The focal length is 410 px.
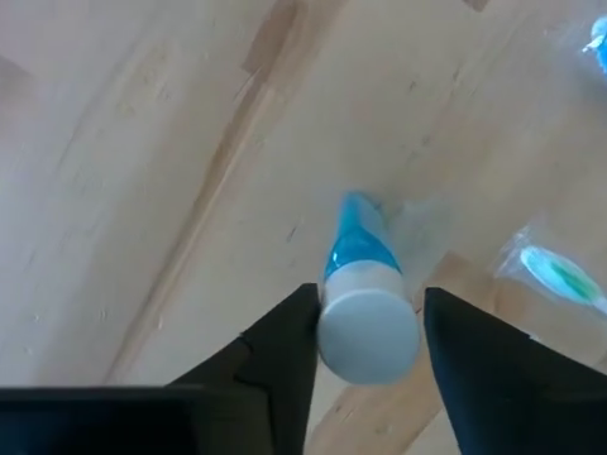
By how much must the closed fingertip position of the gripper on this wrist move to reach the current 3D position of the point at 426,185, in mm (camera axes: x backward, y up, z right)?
(-69, 39, 36)

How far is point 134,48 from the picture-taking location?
0.567 ft

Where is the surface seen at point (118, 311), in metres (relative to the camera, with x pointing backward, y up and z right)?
(-0.205, -0.041, -0.089)

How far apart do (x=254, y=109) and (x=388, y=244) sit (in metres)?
0.085

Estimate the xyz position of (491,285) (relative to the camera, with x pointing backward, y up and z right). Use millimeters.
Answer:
(-186, -27, 89)

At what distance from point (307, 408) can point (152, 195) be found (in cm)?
13.0

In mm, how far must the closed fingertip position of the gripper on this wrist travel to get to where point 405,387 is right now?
118

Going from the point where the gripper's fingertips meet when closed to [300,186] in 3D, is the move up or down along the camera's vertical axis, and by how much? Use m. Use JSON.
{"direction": "up", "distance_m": 0.038}

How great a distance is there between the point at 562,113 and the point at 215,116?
14.7 cm

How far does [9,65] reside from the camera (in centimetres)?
17.9

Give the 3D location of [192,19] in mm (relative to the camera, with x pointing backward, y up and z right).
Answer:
(-168, 84, -44)

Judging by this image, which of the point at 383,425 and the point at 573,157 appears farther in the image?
the point at 383,425

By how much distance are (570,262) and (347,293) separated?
5.83 inches

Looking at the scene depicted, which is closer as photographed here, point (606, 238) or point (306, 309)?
point (306, 309)

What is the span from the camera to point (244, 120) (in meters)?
0.177

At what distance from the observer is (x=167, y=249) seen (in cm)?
19.5

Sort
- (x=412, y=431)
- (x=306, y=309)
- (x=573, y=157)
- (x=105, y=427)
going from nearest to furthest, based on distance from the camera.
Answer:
(x=105, y=427), (x=306, y=309), (x=573, y=157), (x=412, y=431)

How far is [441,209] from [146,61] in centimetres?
14.0

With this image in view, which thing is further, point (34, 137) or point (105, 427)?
point (34, 137)

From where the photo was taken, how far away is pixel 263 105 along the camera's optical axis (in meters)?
0.175

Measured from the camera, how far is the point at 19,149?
0.188 m

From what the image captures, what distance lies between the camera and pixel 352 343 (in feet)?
0.286

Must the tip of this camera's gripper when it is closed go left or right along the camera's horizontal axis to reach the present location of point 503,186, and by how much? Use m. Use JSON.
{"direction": "right", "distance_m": 0.070}

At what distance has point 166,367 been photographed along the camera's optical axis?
211mm

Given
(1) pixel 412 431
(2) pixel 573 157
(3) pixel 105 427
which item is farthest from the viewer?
(1) pixel 412 431

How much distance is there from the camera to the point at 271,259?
19.2 cm

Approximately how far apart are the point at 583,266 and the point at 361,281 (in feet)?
0.487
